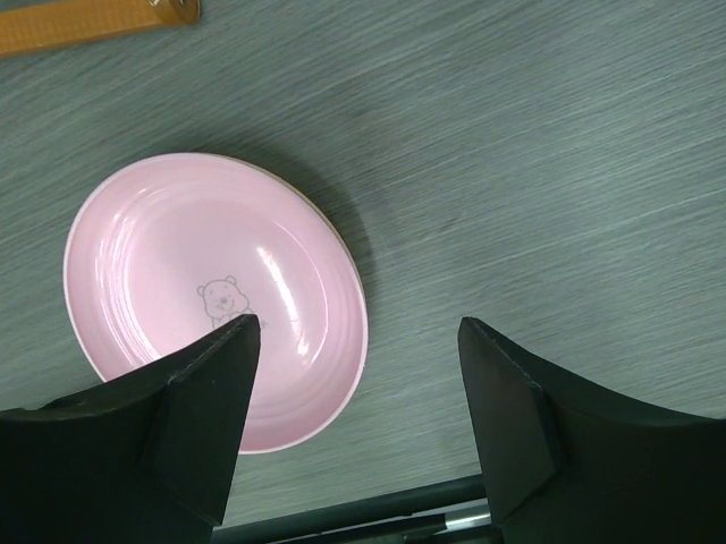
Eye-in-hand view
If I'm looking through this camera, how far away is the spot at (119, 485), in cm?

6.7cm

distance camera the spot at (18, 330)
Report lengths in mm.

332mm

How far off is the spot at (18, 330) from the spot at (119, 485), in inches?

13.7in

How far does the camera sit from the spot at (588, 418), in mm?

65mm

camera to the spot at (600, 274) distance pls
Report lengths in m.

0.268m

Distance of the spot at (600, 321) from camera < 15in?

yep

